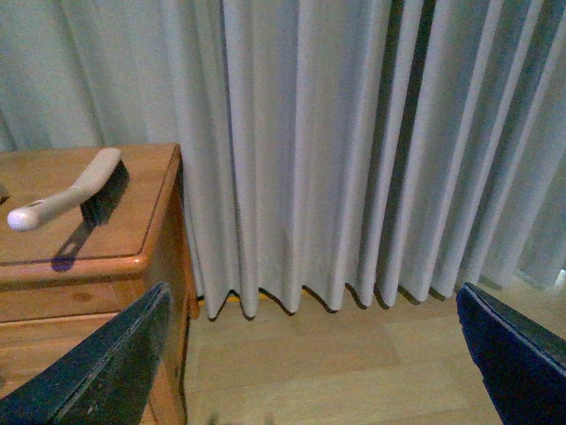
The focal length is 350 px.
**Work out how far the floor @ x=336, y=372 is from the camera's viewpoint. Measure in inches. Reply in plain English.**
Roughly 33.9in from the viewpoint.

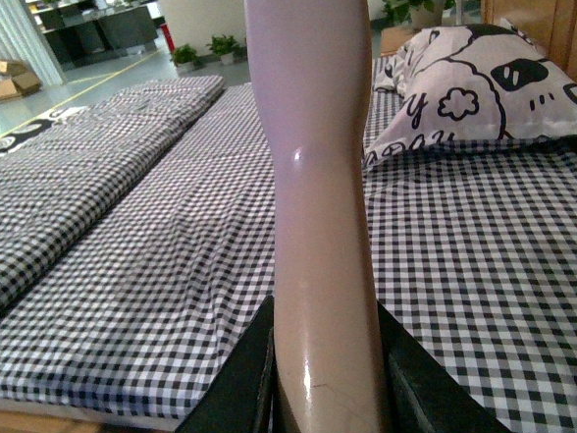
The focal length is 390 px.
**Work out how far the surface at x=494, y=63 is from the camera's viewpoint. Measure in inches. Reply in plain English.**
Roughly 30.0in from the viewpoint.

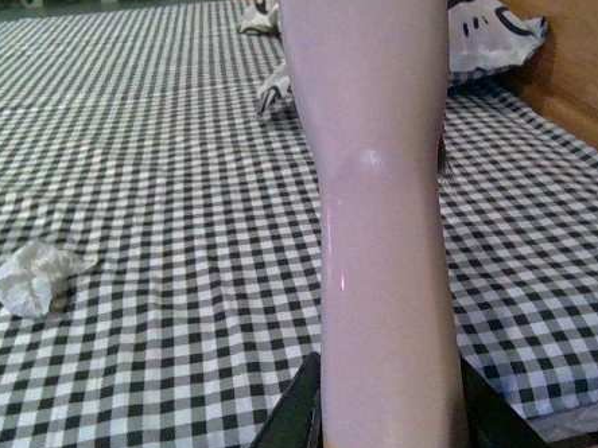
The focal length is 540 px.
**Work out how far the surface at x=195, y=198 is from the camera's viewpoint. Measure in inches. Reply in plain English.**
Roughly 24.8in from the viewpoint.

